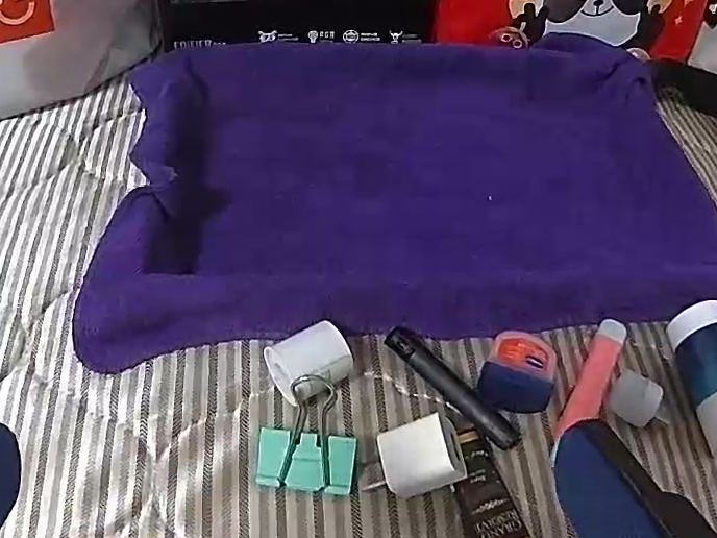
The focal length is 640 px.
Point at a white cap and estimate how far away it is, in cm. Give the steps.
Position in the image: (308, 350)
Endpoints: (273, 382), (349, 348)
Apparent size = √((349 − 273)² + (382 − 348)²) = 83 px
Real size ≈ 3.7 cm
Depth = focal length × real size / apparent size = 640 × 3.7 / 83 = 28.5 cm
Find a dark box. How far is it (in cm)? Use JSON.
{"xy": [497, 517], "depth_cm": 23.9}
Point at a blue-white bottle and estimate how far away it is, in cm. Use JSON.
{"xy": [712, 370], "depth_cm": 25.9}
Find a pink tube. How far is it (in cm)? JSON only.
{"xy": [590, 382], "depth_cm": 27.8}
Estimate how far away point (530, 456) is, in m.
0.267
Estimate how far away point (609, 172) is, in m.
0.387
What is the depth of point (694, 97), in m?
0.442
